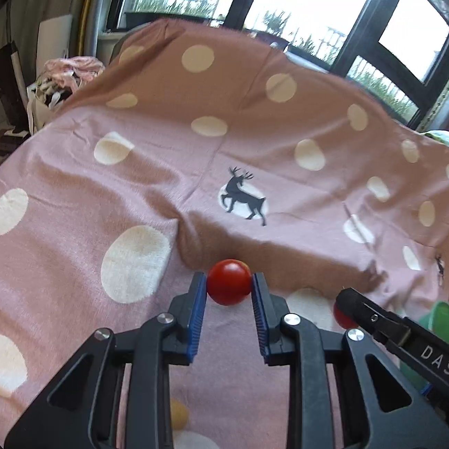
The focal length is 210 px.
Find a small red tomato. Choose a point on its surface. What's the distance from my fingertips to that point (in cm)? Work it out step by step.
Where the fingertips would meet: pixel (231, 281), depth ≈ 13.1 cm
Small red tomato: pixel (229, 278), depth ≈ 11.9 cm
Forward = object depth − fingertip depth = 11.9 − 13.1 = -1.2 cm
Right of the fingertips ≈ -0.1 cm
Down from the fingertips ≈ -0.5 cm
Straight-line distance = √(forward² + right² + down²) = √((-1.2)² + (-0.1)² + (-0.5)²) = 1.3 cm
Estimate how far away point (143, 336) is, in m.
0.065
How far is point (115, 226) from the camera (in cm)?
17.7
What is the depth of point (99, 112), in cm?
29.1
